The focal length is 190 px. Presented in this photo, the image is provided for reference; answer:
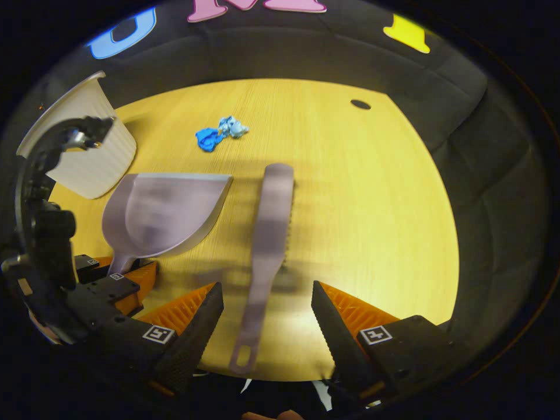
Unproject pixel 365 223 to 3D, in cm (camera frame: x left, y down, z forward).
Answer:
(-11.4, 2.0, 22.9)

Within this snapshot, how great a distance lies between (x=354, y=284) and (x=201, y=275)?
7.28 inches

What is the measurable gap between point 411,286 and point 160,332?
0.923ft

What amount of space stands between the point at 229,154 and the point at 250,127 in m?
0.080

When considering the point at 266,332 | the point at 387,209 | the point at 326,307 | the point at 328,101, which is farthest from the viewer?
the point at 328,101

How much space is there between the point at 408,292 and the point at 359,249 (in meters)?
0.110

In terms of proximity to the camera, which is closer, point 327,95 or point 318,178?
point 318,178

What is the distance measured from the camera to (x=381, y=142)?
0.301 m

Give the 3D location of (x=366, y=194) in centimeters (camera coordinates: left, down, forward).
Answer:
(-12.5, -2.6, 24.8)

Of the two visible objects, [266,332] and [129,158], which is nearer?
[266,332]

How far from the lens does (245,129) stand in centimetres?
28.6

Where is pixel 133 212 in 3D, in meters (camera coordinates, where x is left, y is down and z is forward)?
(0.222, 0.003, 0.218)

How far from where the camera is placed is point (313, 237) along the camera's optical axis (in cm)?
22.0

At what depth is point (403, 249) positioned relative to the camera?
0.696ft

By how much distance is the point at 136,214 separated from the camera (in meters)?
0.217

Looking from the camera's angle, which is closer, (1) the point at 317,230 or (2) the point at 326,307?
(2) the point at 326,307

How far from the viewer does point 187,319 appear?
8.2 cm

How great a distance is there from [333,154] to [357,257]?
0.181 m

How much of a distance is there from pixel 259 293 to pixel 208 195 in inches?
6.00

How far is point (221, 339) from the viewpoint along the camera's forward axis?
0.522ft

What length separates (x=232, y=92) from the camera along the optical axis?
372 mm

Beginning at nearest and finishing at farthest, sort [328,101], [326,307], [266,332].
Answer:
[326,307] → [266,332] → [328,101]

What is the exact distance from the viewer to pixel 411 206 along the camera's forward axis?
24.1cm
